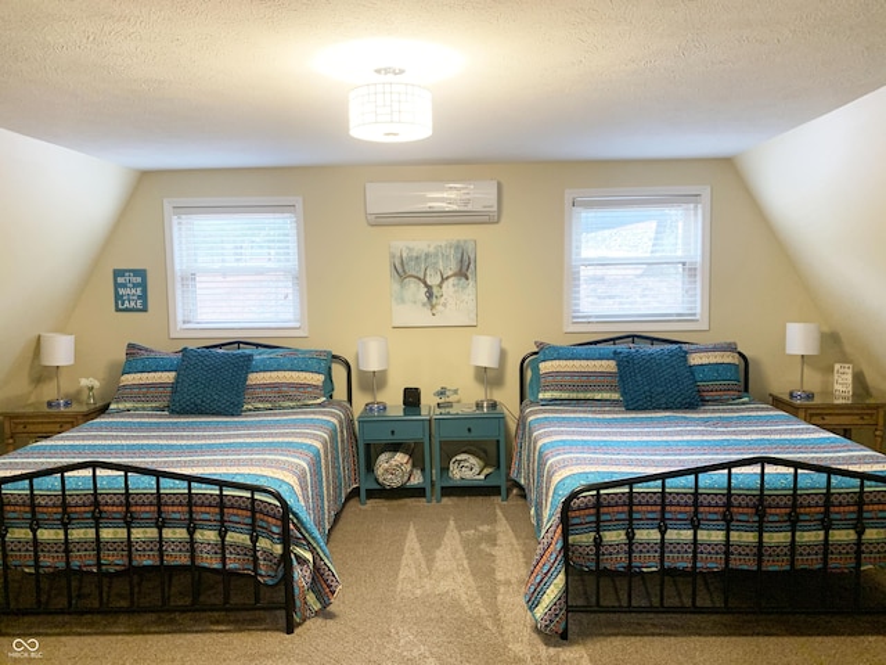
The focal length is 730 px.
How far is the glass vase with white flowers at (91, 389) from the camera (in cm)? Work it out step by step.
Opposite edges: (89, 377), (89, 404)
True span ≈ 17.7 cm
Span in pixels = 404 − 377 = 27 px
Distance = focal length × true span ÷ span in pixels = 730 × 17.7 ÷ 27 = 478.6 cm
